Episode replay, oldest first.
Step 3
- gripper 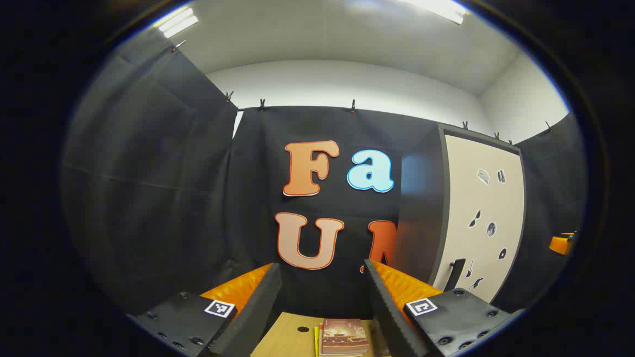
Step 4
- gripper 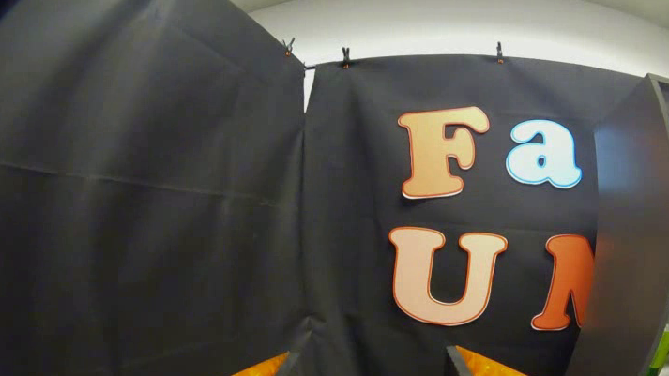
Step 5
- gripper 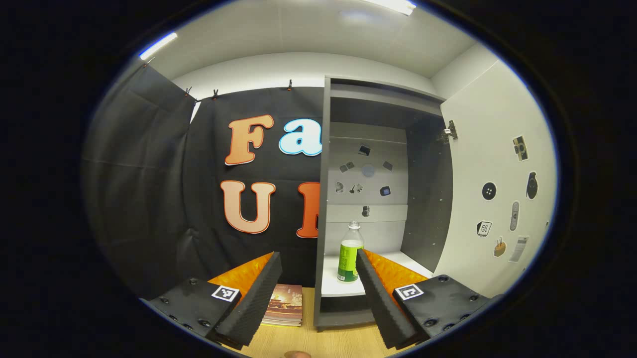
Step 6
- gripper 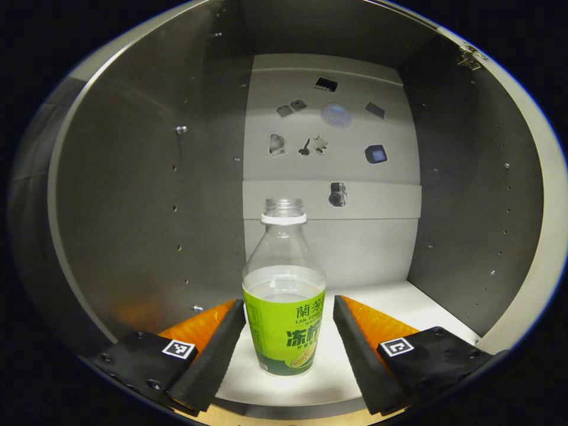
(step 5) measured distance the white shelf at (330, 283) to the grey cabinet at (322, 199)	30.9 centimeters
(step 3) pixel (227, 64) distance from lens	171.8 centimeters
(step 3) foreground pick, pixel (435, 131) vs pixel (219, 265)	pixel (435, 131)
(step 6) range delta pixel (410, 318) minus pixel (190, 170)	6.1 centimeters
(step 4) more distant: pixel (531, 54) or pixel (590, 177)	pixel (531, 54)
